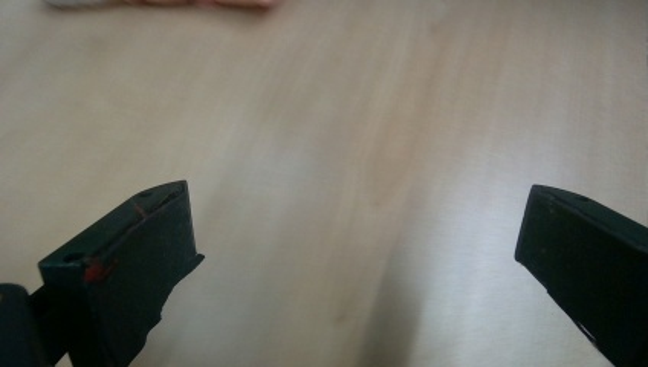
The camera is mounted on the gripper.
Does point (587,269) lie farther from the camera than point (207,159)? no
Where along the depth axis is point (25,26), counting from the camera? 0.260 m
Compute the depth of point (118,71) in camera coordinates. 0.232 m
